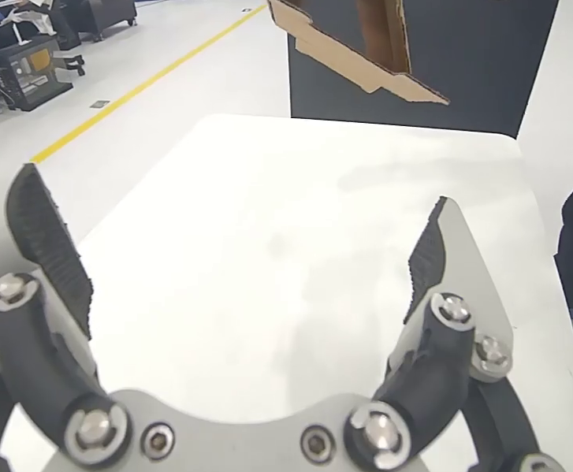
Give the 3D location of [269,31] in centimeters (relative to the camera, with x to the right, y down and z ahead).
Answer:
(-15.0, -199.5, 346.9)

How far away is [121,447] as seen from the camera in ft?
0.207

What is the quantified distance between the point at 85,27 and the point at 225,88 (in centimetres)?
239.1

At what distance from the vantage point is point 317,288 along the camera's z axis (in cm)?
45.6

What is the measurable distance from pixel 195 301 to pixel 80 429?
39.5cm

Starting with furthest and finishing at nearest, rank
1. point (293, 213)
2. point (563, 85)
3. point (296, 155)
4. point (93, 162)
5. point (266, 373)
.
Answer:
point (563, 85) > point (93, 162) > point (296, 155) > point (293, 213) > point (266, 373)

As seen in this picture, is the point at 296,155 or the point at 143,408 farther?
the point at 296,155

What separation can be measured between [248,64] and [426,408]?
313.2cm

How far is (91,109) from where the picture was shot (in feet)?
7.871

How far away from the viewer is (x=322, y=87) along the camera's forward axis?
1253 millimetres

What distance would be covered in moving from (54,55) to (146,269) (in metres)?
3.122

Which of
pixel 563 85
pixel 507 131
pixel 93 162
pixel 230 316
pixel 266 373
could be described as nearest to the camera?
pixel 266 373

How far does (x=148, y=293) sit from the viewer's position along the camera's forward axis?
0.457 meters

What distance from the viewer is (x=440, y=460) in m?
0.330

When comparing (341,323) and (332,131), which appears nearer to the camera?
(341,323)

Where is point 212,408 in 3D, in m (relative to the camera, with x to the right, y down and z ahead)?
(-0.069, 0.159, 0.364)

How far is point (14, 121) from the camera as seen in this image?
2.320 meters

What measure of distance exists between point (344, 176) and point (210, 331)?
32.4 centimetres

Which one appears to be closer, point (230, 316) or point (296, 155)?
point (230, 316)

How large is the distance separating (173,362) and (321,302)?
172mm

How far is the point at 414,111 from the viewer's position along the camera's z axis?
1.229 meters

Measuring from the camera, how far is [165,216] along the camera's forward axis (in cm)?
55.9

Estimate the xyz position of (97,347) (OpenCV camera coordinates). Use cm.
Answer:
(-20.6, 12.4, 40.7)
